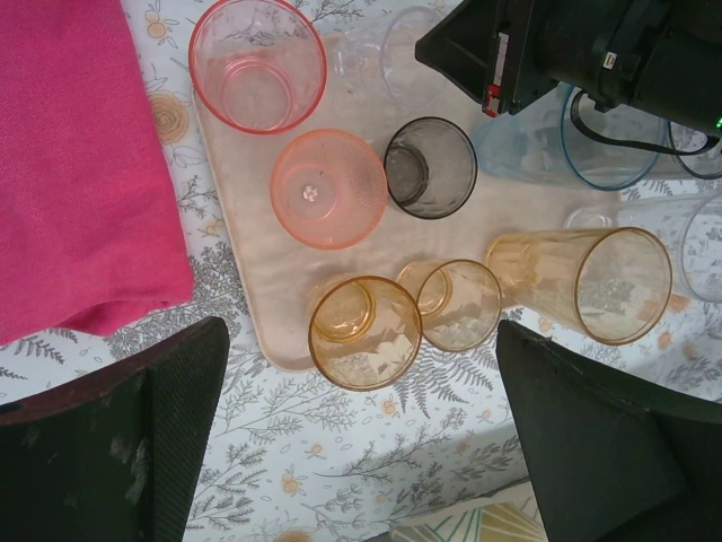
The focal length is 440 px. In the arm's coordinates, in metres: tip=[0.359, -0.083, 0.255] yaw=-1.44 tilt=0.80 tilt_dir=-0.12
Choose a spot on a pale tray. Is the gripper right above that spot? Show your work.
Pale tray: at (283, 296)
Spot straight below the gripper: (293, 267)
Error right in the picture: about -0.009 m
Error up in the picture: about -0.025 m
Picture right, in the arm's axes = (cos(yaw), sin(yaw)) = (cos(-1.44), sin(-1.44)) = (0.130, -0.991)
Picture up, in the arm's axes = (-sin(yaw), cos(yaw)) = (0.991, 0.130)
Move = error right * picture right + error up * picture up = -0.009 * (0.130, -0.991) + (-0.025) * (0.991, 0.130) = (-0.026, 0.006) m
Goal = tip + move = (0.359, -0.083) + (-0.026, 0.006) = (0.333, -0.077) m
Distance to move = sqrt((-0.026)^2 + 0.006^2) = 0.027 m
Lined up (within 0.02 m)? 0.027 >= 0.02, so no
